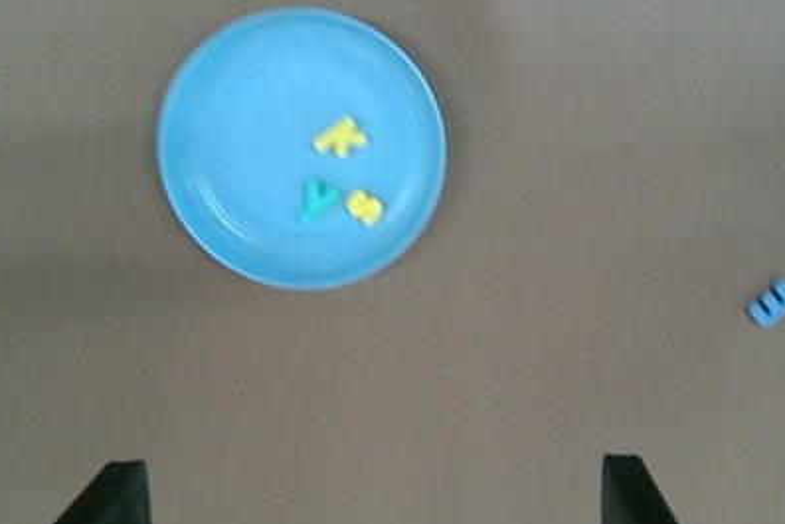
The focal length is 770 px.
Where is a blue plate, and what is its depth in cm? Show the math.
Position in the image: (291, 214)
Opposite edges: (159, 149), (445, 149)
Size in the image = 445 - 159 = 286 px
Physical size: about 19.9 cm
Depth = focal length * physical size / size in the image = 770 * 19.9 / 286 = 53.6 cm
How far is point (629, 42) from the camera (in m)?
0.564
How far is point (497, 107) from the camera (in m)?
0.565
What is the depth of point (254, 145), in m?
0.549
